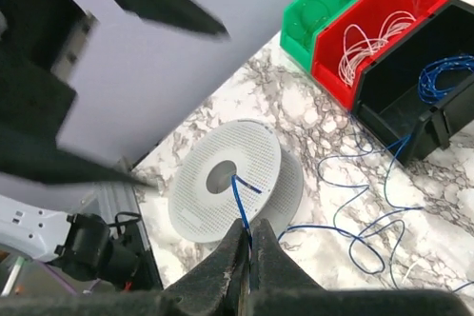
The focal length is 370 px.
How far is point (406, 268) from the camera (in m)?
0.406
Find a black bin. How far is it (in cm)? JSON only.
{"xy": [389, 108], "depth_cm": 51.7}
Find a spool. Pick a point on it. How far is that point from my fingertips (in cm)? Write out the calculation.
Where the fingertips would meet: at (256, 226), depth ≈ 14.9 cm
Spool: at (244, 148), depth ≈ 53.7 cm
Ahead = object depth − fingertip depth = 53.7 − 14.9 = 38.8 cm
Right of the fingertips ≈ -3.3 cm
Down from the fingertips ≈ -6.1 cm
Straight-line distance = √(ahead² + right² + down²) = √(38.8² + (-3.3)² + (-6.1)²) = 39.4 cm
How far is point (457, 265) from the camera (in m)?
0.381
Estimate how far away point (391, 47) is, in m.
0.465
